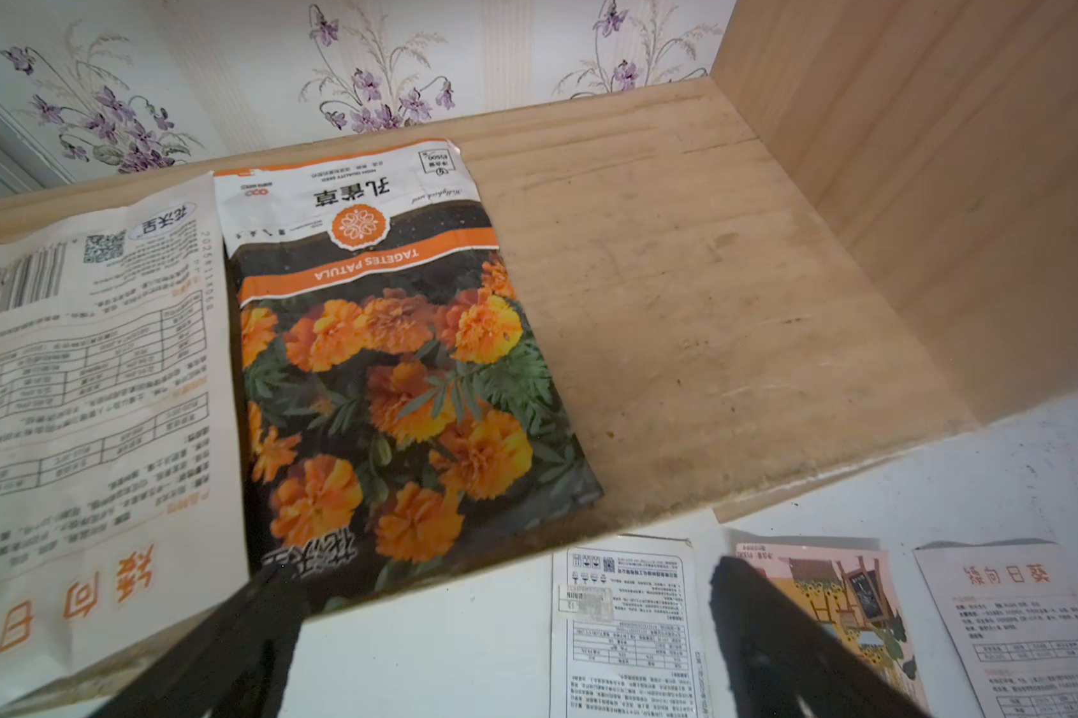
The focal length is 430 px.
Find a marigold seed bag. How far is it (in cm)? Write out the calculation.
Location: (415, 456)
Edge pixels: (247, 406), (517, 295)
Span in the image = sqrt((517 - 247)**2 + (406 - 295)**2) = 292 px
Real span ~ 10.1 cm
Depth = focal length * real span / span in the image = 430 * 10.1 / 292 = 14.9 cm
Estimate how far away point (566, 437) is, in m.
0.14
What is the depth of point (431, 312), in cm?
16.2
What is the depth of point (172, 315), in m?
0.16
